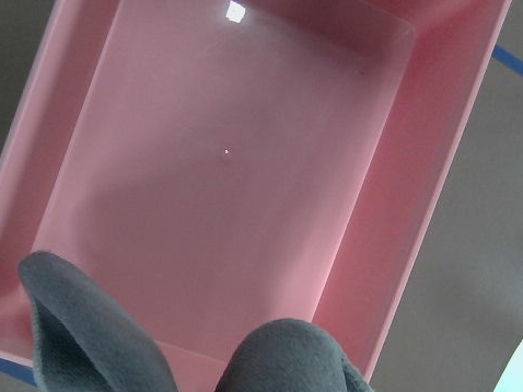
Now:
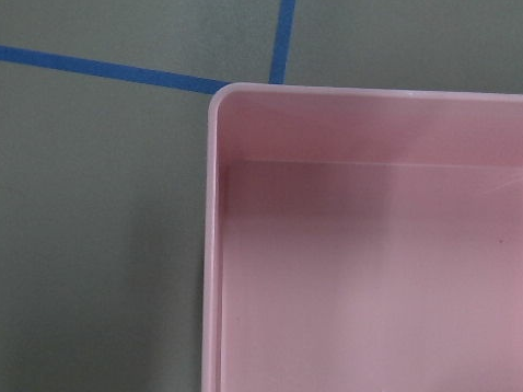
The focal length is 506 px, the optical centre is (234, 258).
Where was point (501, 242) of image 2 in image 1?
[363, 74]
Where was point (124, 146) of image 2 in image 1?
out of view
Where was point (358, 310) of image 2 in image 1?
[223, 82]
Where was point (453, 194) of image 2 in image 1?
[339, 17]
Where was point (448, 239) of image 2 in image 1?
[320, 53]
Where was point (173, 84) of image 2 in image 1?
out of view
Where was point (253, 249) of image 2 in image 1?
out of view
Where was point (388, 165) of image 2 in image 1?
out of view
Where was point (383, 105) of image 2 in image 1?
out of view
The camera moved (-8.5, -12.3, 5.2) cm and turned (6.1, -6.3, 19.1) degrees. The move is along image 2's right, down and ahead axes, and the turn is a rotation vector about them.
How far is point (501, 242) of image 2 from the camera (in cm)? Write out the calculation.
Match in image 1: (363, 74)
Lens distortion: small
Without the rotation = (363, 74) rotated by (-6.1, 6.3, -19.1) degrees = (358, 88)
Parallax in y = 88 − 242 = -154 px
Pixels from centre = 88 − 258 = -170 px
Depth = (focal length × move down − pixels from centre × move ahead) ÷ parallax = (506 × (-12.3) − (-170) × 5.2) ÷ (-154) = (-6223.8 − (-884)) ÷ (-154) = -5339.8 ÷ (-154) = 34.7 cm
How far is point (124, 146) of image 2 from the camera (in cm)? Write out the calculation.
Match in image 1: out of view, so can't triangulate
Depth by eye ≈ 33.9 cm
